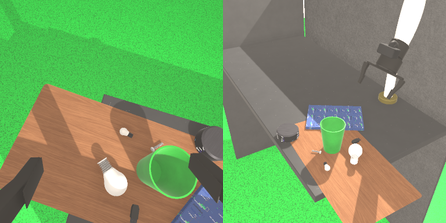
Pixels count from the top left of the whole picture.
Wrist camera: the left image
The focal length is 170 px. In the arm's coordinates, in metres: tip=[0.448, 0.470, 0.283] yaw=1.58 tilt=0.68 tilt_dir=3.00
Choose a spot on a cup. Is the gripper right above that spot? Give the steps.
Cup: at (168, 172)
Going straight down, the gripper lands at: (88, 168)
Gap right in the image ≈ 0.177 m
Gap up in the image ≈ -0.013 m
Image right, in the arm's axes = (cos(yaw), sin(yaw)) = (cos(1.58), sin(1.58)) = (-0.009, 1.000)
Image up, in the arm's axes = (-sin(yaw), cos(yaw)) = (-1.000, -0.009)
Move = gap right × image right + gap up × image up = 0.177 × (-0.009, 1.000) + (-0.013) × (-1.000, -0.009) = (0.011, 0.177) m
Goal = tip + move = (0.448, 0.470) + (0.011, 0.177) = (0.459, 0.647) m
Length of the move = √(0.011² + 0.177²) = 0.177 m
Lined up (within 0.02 m)? 0.177 ≥ 0.02, so no
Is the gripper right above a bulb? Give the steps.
Bulb: at (113, 179)
Going straight down, the gripper lands at: (88, 168)
Gap right in the image ≈ 0.049 m
Gap up in the image ≈ -0.022 m
Image right, in the arm's axes = (cos(yaw), sin(yaw)) = (cos(1.58), sin(1.58)) = (-0.009, 1.000)
Image up, in the arm's axes = (-sin(yaw), cos(yaw)) = (-1.000, -0.009)
Move = gap right × image right + gap up × image up = 0.049 × (-0.009, 1.000) + (-0.022) × (-1.000, -0.009) = (0.022, 0.049) m
Goal = tip + move = (0.448, 0.470) + (0.022, 0.049) = (0.470, 0.519) m
Length of the move = √(0.022² + 0.049²) = 0.054 m
Lined up (within 0.02 m)? 0.054 ≥ 0.02, so no
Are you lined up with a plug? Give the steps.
Plug: at (134, 214)
Going straight down, the gripper lands at: (88, 168)
Gap right in the image ≈ 0.098 m
Gap up in the image ≈ -0.095 m
Image right, in the arm's axes = (cos(yaw), sin(yaw)) = (cos(1.58), sin(1.58)) = (-0.009, 1.000)
Image up, in the arm's axes = (-sin(yaw), cos(yaw)) = (-1.000, -0.009)
Move = gap right × image right + gap up × image up = 0.098 × (-0.009, 1.000) + (-0.095) × (-1.000, -0.009) = (0.094, 0.099) m
Goal = tip + move = (0.448, 0.470) + (0.094, 0.099) = (0.542, 0.569) m
Length of the move = √(0.094² + 0.099²) = 0.137 m
Lined up (within 0.02 m)? 0.137 ≥ 0.02, so no
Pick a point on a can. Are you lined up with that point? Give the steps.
Can: at (214, 143)
Going straight down, the gripper lands at: (88, 168)
Gap right in the image ≈ 0.304 m
Gap up in the image ≈ 0.049 m
Image right, in the arm's axes = (cos(yaw), sin(yaw)) = (cos(1.58), sin(1.58)) = (-0.009, 1.000)
Image up, in the arm's axes = (-sin(yaw), cos(yaw)) = (-1.000, -0.009)
Move = gap right × image right + gap up × image up = 0.304 × (-0.009, 1.000) + 0.049 × (-1.000, -0.009) = (-0.052, 0.304) m
Goal = tip + move = (0.448, 0.470) + (-0.052, 0.304) = (0.396, 0.774) m
Length of the move = √((-0.052)² + 0.304²) = 0.308 m
Lined up (within 0.02 m)? 0.308 ≥ 0.02, so no
